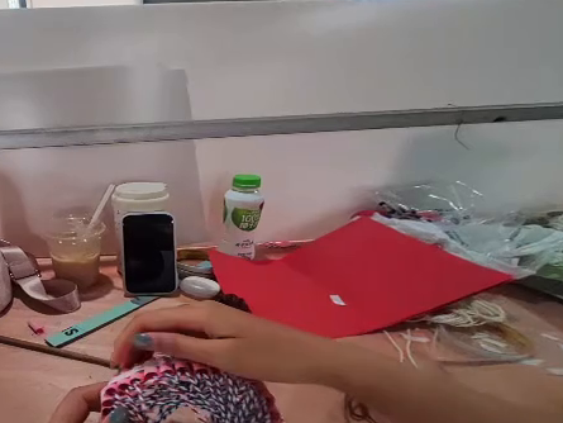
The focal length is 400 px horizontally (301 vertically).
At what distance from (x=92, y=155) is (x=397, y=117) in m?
0.48

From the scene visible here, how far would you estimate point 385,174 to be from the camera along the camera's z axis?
0.87 meters

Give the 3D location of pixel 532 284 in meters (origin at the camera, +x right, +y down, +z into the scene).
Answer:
(0.319, 0.139, 0.782)

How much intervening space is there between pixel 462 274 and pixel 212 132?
1.358 feet

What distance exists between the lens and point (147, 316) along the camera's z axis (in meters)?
0.27

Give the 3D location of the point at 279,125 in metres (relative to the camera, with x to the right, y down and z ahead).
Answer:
(-0.005, -0.167, 0.650)

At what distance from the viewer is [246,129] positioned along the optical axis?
62.8 cm

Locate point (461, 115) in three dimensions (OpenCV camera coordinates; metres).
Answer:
(0.259, -0.204, 0.851)

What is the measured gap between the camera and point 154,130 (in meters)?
0.56

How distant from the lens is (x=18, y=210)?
0.56 metres

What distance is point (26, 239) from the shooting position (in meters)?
0.59

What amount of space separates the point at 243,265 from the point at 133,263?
0.717 ft

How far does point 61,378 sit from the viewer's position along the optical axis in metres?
0.36

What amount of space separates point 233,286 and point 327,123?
35.7 cm

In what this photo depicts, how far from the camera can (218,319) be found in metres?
0.27

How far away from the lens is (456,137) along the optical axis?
88.6 centimetres
